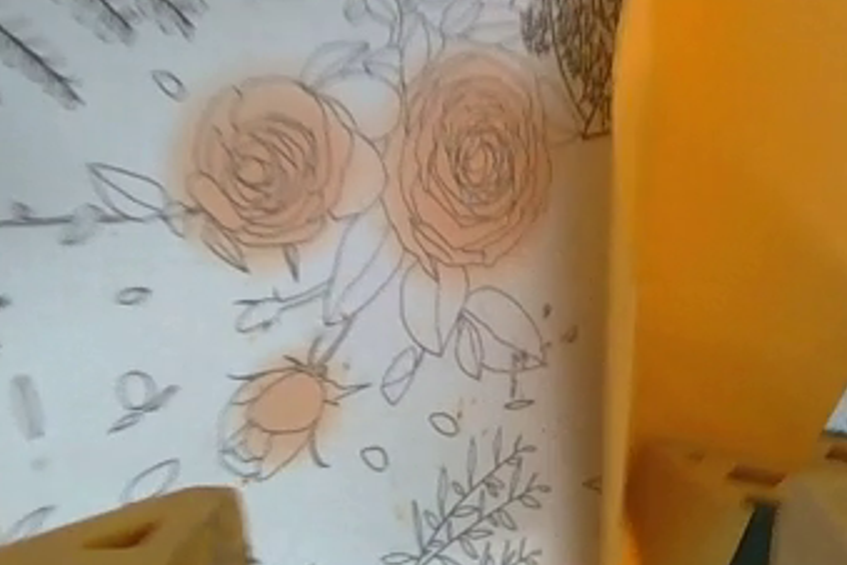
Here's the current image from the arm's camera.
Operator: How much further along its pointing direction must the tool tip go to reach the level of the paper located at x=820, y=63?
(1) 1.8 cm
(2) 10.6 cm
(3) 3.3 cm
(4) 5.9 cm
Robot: (2) 10.6 cm
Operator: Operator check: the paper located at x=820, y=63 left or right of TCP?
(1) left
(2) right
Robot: (2) right
